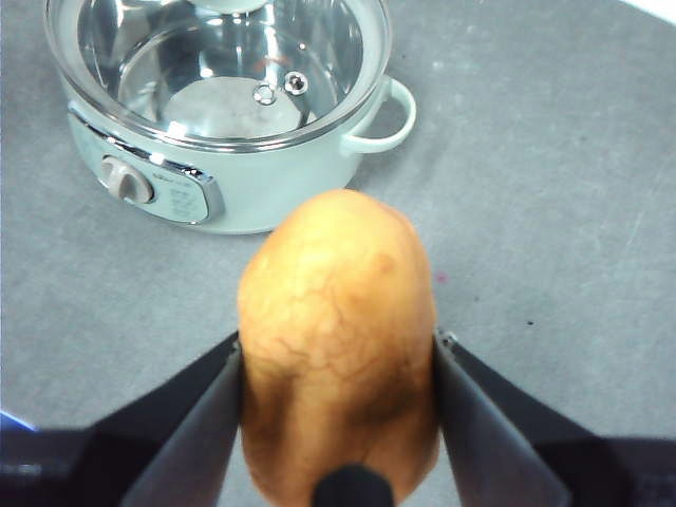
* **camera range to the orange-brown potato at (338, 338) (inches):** 4
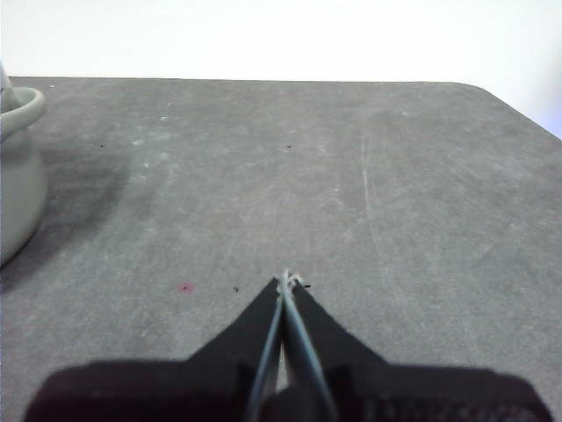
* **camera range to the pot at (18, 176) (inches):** 11
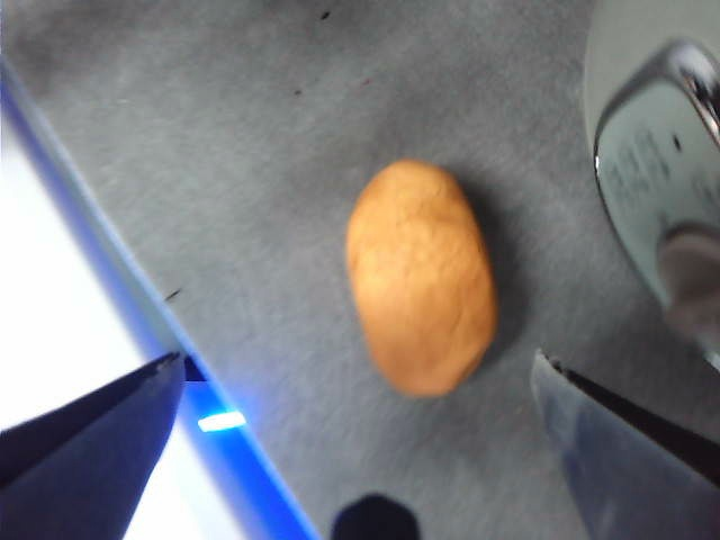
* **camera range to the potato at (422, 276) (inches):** 7
